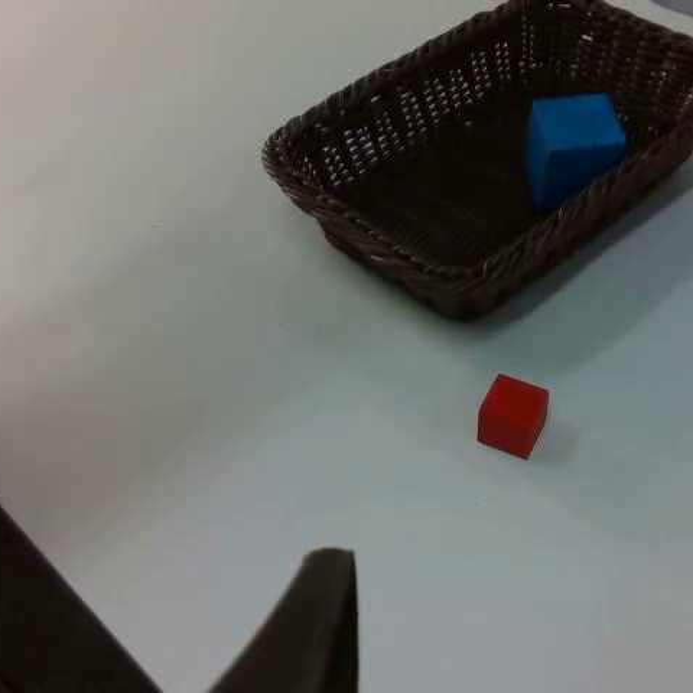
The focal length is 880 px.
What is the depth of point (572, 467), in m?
0.468
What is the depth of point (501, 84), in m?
0.664
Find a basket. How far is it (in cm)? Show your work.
Pixel: (365, 188)
Endpoints: (339, 250), (667, 29)
Span in pixels = sqrt((667 - 339)**2 + (250 - 29)**2) = 396 px
Actual span ~ 27.9 cm
Distance from the camera = focal length * actual span / span in pixels = 880 * 27.9 / 396 = 62.0 cm
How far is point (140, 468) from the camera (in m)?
0.480
